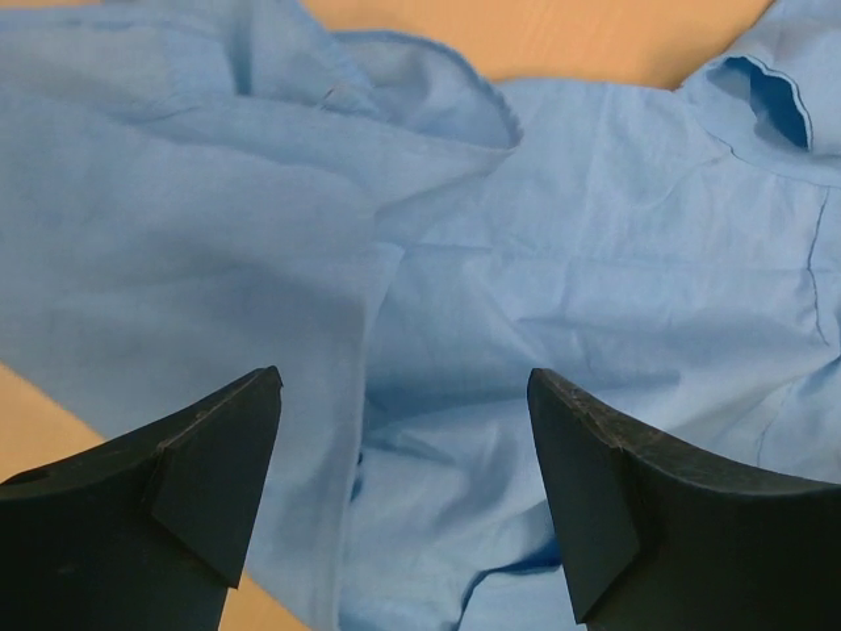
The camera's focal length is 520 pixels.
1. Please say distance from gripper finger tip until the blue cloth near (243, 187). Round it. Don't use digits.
four inches
